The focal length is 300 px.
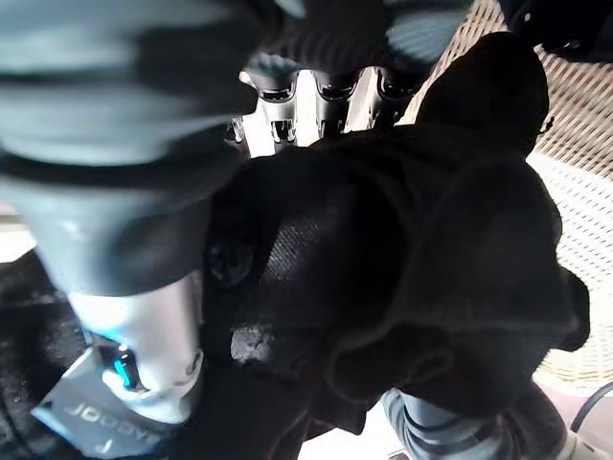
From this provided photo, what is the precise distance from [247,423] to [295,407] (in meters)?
0.015

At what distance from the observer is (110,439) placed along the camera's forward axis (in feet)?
0.262

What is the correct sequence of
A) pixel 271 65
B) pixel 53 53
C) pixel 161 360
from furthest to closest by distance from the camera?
pixel 271 65
pixel 161 360
pixel 53 53

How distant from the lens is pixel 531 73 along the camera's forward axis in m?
0.136

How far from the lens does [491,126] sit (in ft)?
0.444

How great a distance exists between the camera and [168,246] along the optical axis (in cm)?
6.4

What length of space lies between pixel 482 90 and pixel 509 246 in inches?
3.35

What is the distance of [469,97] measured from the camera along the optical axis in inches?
5.43

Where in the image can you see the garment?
(411,241)

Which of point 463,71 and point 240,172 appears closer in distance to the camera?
point 240,172

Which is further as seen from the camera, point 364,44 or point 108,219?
point 364,44

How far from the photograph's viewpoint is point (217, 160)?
0.062 meters

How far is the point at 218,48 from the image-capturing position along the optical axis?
0.166 feet

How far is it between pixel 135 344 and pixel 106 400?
24 mm

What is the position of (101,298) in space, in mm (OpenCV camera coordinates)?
(-42, 12, 66)

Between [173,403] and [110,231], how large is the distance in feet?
0.158

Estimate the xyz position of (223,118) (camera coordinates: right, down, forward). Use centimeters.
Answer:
(-1.3, -2.4, 5.8)

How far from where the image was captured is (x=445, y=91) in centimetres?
14.2
